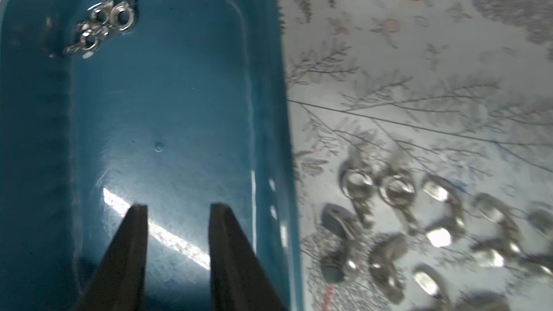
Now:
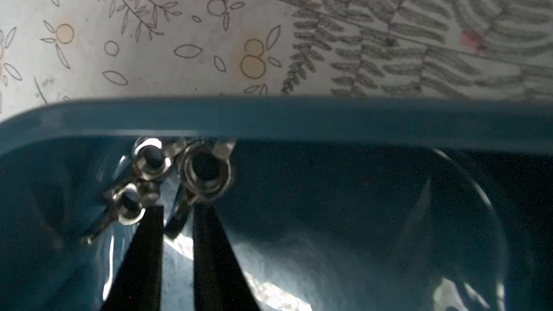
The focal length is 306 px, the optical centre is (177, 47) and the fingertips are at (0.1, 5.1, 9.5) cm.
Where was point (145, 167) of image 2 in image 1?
[95, 20]
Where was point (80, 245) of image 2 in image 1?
[63, 55]
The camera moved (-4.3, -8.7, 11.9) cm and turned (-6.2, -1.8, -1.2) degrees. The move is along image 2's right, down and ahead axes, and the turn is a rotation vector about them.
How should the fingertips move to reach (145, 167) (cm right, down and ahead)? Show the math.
Same point in image 1: (95, 20)
Lens distortion: small
Corrected for the turn = (95, 20) rotated by (6.2, 1.8, 1.2) degrees = (105, -15)
Shift in y = -15 - 167 = -182 px
Pixels from centre = -15 - 47 = -62 px
Depth = (focal length · move down - pixels from centre · move ahead) / shift = (306 · (-8.7) - (-62) · 11.9) / (-182) = (-2662.2 - (-737.8)) / (-182) = -1924.4 / (-182) = 10.6 cm
Right of the camera ≈ -1.1 cm
Down from the camera ≈ 3.8 cm
Offset = (right, down, depth) - fingertips = (-1.1, 3.8, 10.6) - (0.1, 5.1, 9.5) = (-1.2, -1.3, 1.1) cm
Between the fingers? maybe
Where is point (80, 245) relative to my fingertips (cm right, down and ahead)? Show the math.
Same point in image 1: (63, 55)
Lens distortion: small
Corrected for the turn = (63, 55) rotated by (6.2, 1.8, 1.2) degrees = (74, 20)
Shift in y = 20 - 245 = -225 px
Pixels from centre = 20 - 47 = -27 px
Depth = (focal length · move down - pixels from centre · move ahead) / shift = (306 · (-8.7) - (-27) · 11.9) / (-225) = (-2662.2 - (-321.3)) / (-225) = -2340.9 / (-225) = 10.4 cm
Right of the camera ≈ -3.3 cm
Down from the camera ≈ 6.3 cm
Offset = (right, down, depth) - fingertips = (-3.3, 6.3, 10.4) - (0.1, 5.1, 9.5) = (-3.4, 1.2, 0.9) cm
Between the fingers? maybe
